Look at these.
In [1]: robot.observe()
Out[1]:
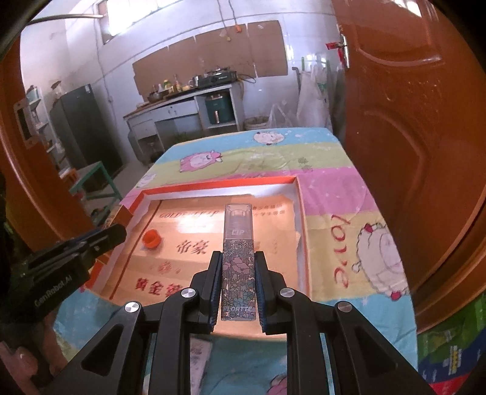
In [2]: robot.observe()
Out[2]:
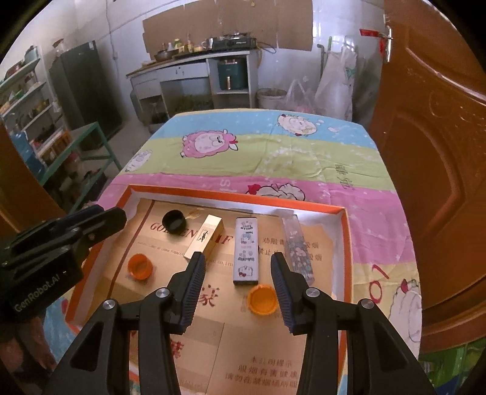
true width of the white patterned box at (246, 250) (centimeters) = 2.5
